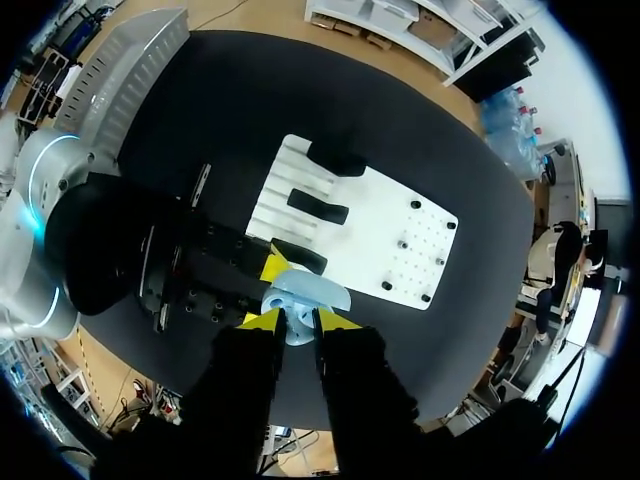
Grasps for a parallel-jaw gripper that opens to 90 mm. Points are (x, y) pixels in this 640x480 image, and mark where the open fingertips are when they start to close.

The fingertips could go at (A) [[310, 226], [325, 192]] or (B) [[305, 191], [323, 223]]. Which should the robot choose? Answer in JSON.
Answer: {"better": "A", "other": "too_narrow"}

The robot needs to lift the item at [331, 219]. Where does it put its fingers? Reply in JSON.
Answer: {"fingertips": [[308, 224], [321, 190]]}

